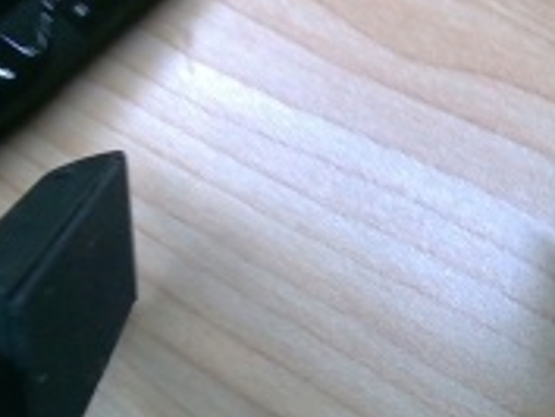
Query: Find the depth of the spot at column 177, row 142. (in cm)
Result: Approx. 12.1cm
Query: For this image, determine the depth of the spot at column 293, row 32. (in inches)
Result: Approx. 5.1in
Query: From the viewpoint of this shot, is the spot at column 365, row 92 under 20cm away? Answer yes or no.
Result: Yes
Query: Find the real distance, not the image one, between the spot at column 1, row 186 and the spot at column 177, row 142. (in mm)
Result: Approx. 31mm
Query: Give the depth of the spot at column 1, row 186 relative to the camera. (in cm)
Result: Approx. 11.9cm
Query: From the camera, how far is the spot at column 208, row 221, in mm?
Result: Approx. 115mm
